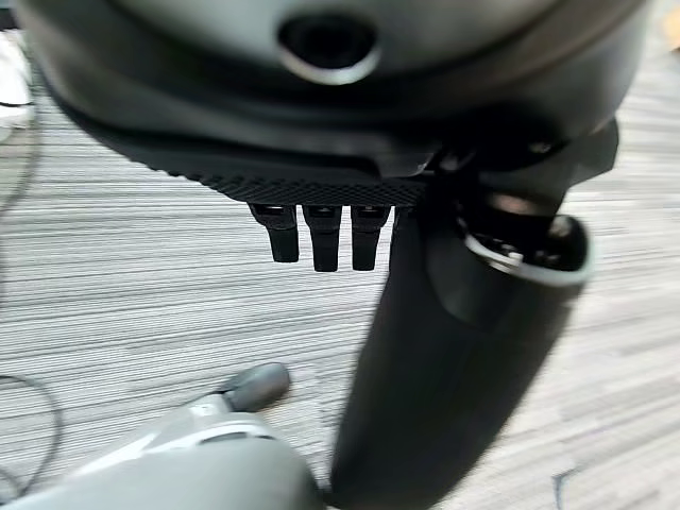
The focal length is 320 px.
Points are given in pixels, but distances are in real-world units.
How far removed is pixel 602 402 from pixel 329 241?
0.97 metres

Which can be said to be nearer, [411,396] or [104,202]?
[411,396]

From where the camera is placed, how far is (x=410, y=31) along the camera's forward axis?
0.145ft

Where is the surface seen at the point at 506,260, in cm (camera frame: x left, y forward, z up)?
(-2.8, 6.0, 0.1)

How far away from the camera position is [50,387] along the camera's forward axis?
520 mm

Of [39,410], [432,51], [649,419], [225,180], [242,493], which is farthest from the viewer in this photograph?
[649,419]

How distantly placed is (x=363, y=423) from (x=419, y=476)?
1.9 centimetres

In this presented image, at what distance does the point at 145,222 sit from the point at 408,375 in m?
0.67

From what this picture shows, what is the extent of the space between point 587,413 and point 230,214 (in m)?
0.95

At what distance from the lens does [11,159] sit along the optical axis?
0.56 metres

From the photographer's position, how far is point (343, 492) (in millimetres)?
95

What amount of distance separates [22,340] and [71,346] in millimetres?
76

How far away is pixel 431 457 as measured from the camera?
0.08m

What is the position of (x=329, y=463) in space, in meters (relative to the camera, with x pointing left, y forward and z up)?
(0.008, 0.105, -0.064)

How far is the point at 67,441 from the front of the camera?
0.51m

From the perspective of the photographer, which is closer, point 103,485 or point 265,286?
point 103,485

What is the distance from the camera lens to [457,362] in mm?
66

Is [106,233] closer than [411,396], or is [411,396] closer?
[411,396]

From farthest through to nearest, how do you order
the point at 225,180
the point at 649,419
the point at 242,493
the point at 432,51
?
the point at 649,419 → the point at 242,493 → the point at 225,180 → the point at 432,51

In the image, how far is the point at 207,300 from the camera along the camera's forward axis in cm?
59.3

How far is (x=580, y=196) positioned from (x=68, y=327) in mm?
1241

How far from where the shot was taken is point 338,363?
2.069ft

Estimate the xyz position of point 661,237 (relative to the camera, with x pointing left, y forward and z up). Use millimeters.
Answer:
(-930, 978, 89)
